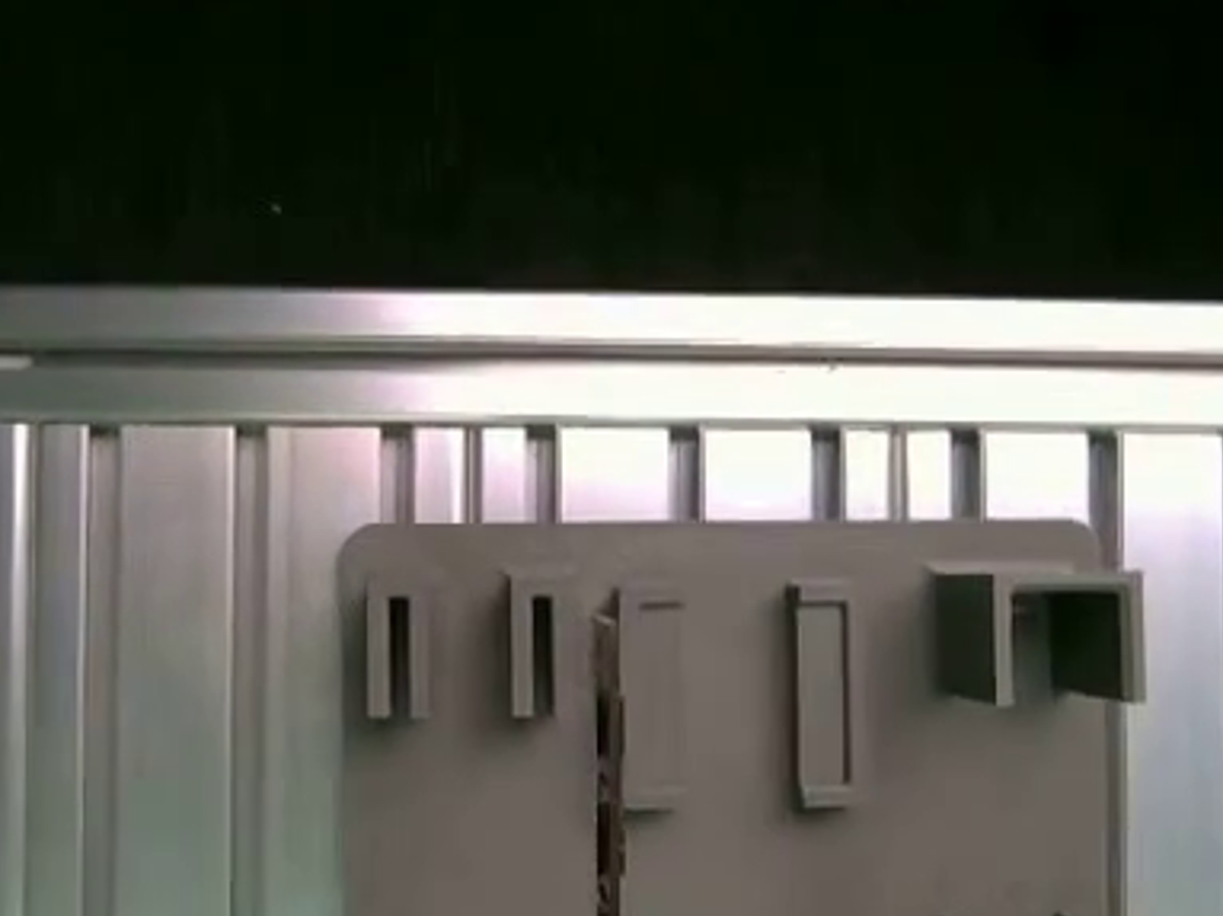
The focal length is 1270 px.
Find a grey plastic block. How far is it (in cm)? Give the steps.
Pixel: (1080, 636)
Endpoints: (937, 636), (1141, 636)
Apparent span = 1141 - 937 = 204 px
True span ≈ 5.0 cm
Depth = focal length × true span / apparent span = 1270 × 5.0 / 204 = 31.1 cm
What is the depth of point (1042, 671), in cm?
34.6
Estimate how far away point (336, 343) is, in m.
0.344
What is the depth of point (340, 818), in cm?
34.0
